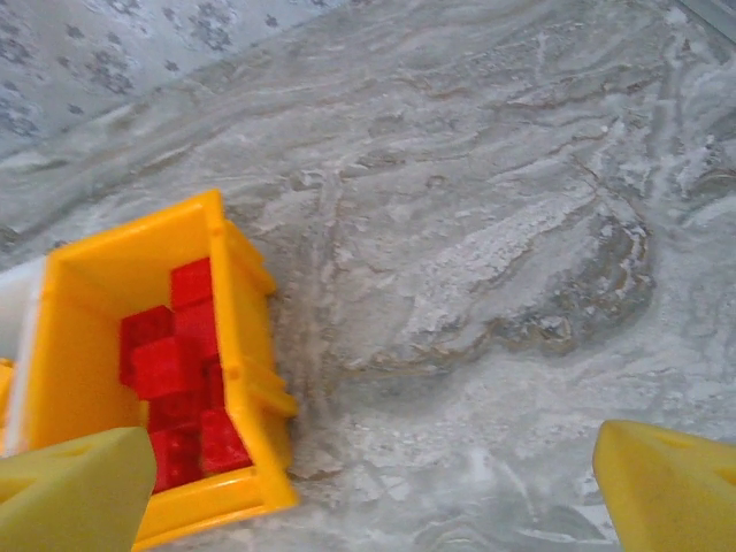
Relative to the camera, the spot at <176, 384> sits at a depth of 25.2 centimeters.
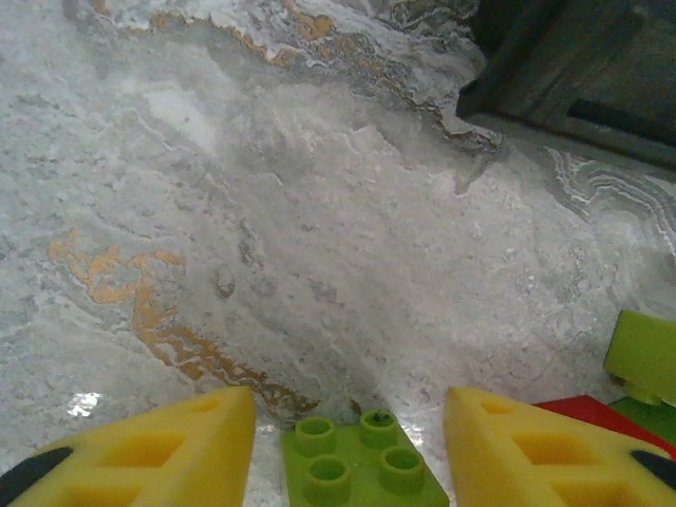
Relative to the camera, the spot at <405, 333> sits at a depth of 10.9 centimeters.
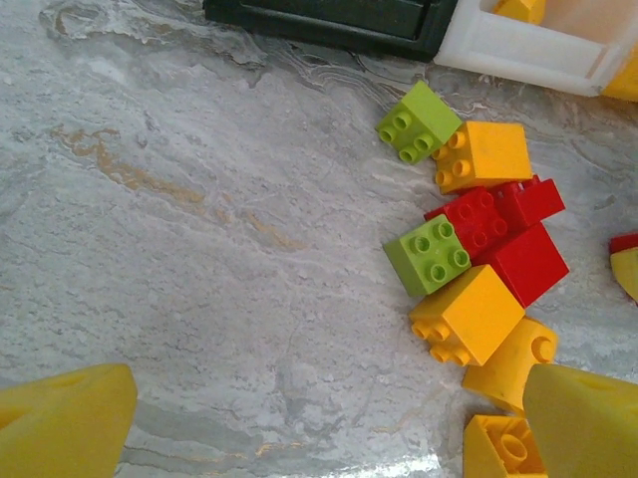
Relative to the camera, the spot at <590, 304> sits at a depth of 24.9 centimeters.
